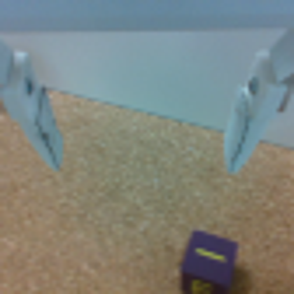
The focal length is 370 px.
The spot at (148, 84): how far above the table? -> Its height is 2.0 centimeters.
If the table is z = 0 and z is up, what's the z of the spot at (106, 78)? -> Its height is 1.7 centimeters.
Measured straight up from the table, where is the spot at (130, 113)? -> It's 0.0 centimeters up.
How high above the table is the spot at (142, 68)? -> It's 3.1 centimeters up.
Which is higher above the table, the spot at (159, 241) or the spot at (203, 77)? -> It's the spot at (203, 77).
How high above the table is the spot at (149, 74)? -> It's 2.7 centimeters up.
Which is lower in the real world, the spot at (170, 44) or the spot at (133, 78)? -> It's the spot at (133, 78).
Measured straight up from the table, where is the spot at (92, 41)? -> It's 4.4 centimeters up.
